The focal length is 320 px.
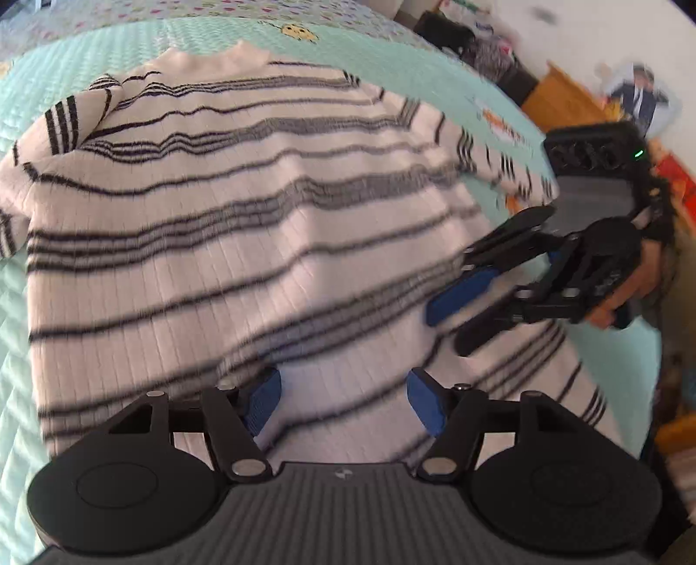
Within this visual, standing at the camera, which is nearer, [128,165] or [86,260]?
[86,260]

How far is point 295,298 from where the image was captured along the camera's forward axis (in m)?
0.169

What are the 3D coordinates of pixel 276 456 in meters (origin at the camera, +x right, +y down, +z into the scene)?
(-0.029, 0.070, 0.125)

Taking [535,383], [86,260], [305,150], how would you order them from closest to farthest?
[86,260] → [535,383] → [305,150]

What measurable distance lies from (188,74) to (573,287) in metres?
0.381

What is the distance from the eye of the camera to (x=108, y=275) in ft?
0.436

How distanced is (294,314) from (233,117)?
192 mm

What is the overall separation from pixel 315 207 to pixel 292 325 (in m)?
0.087

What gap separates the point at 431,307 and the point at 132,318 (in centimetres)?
17.0

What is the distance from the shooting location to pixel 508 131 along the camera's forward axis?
546 mm

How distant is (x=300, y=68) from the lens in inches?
12.63

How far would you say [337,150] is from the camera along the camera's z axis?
252mm

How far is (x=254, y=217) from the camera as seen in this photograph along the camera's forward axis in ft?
0.624

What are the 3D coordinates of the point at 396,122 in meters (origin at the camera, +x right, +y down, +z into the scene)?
(0.059, -0.191, 0.320)

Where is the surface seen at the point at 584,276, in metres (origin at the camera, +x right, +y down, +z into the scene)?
(0.140, -0.011, 0.149)

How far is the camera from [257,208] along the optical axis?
0.195 meters

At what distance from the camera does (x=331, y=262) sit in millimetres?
186

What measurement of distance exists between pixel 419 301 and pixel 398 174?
0.413 feet

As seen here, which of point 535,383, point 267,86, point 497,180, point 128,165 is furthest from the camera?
point 497,180

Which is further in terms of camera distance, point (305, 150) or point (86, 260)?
point (305, 150)

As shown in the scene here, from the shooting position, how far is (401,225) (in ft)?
0.759

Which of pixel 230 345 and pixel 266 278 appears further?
pixel 266 278

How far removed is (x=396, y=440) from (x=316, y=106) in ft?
0.983
